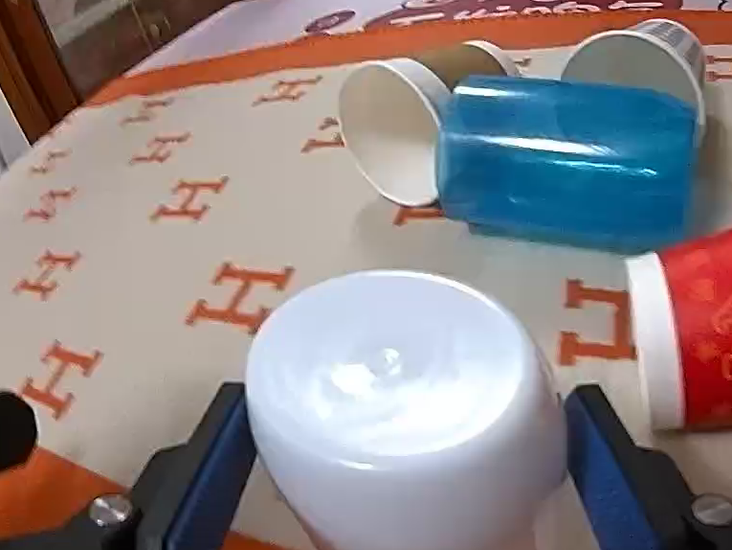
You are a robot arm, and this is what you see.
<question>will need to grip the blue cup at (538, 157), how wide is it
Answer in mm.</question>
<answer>66</answer>
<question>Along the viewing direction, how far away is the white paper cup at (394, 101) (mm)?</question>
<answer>275</answer>
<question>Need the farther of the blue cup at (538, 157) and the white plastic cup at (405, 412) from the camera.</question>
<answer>blue cup</answer>
